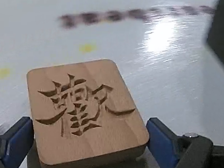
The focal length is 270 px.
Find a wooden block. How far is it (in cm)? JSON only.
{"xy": [87, 115], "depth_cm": 14.1}
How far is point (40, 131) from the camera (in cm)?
13.2
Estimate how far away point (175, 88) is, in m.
0.20
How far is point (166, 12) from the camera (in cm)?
28.9
